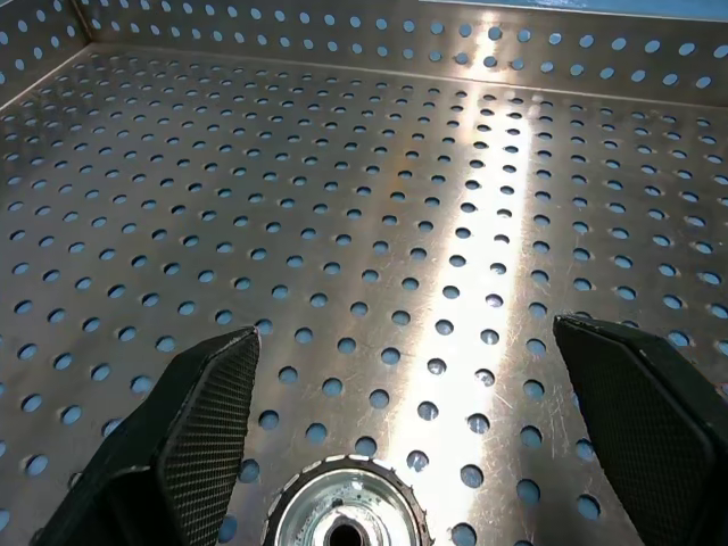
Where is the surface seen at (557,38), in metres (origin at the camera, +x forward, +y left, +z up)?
(0.258, -0.113, 0.139)

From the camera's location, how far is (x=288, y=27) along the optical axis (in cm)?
29.5

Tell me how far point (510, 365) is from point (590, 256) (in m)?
0.071

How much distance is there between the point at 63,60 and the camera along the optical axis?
1.045 feet

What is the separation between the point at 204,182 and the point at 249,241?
5.3 centimetres

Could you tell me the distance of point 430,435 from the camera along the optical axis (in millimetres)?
151

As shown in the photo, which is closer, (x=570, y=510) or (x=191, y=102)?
(x=570, y=510)

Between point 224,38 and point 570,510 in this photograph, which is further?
point 224,38

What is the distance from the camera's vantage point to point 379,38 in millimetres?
285

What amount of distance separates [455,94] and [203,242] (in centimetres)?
18.1

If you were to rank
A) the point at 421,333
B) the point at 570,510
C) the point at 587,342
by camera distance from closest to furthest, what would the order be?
the point at 587,342 → the point at 570,510 → the point at 421,333

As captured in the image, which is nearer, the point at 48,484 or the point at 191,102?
the point at 48,484

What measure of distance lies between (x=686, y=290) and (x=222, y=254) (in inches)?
7.95

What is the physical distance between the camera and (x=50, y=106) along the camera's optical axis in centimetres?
28.5

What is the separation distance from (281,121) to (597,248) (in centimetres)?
18.7

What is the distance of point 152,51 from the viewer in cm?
32.5

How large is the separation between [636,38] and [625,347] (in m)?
0.247

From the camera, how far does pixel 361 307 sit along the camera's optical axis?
0.607ft

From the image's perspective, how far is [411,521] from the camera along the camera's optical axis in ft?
0.380

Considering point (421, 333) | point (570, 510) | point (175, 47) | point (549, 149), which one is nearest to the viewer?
point (570, 510)

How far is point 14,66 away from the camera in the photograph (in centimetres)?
28.8

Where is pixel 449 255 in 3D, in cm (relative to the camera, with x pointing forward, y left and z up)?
(20.1, -3.8, 0.9)

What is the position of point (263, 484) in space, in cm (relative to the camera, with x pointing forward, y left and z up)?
(14.0, 3.2, -6.6)
